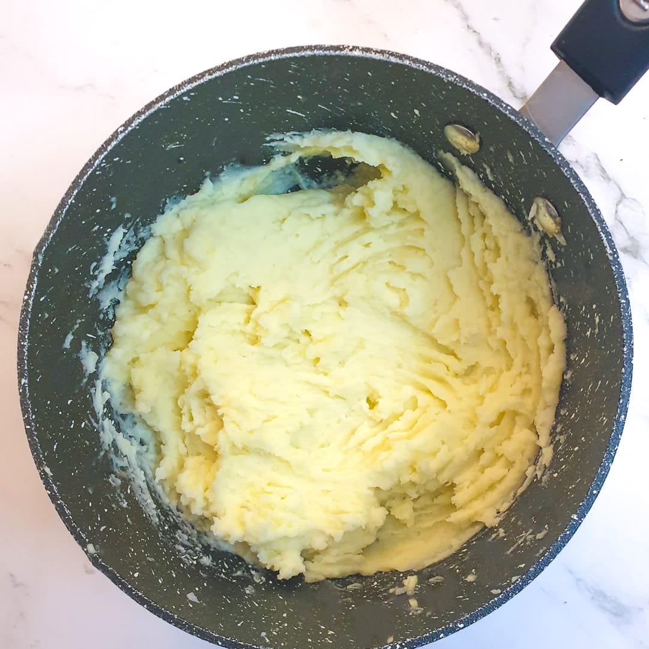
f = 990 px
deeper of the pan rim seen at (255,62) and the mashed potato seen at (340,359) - the mashed potato
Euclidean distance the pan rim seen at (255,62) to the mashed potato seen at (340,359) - 110 mm
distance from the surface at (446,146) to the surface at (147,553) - 176 mm
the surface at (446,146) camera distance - 345 mm
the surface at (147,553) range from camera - 345 mm
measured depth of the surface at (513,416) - 352 mm
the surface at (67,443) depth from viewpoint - 339 mm
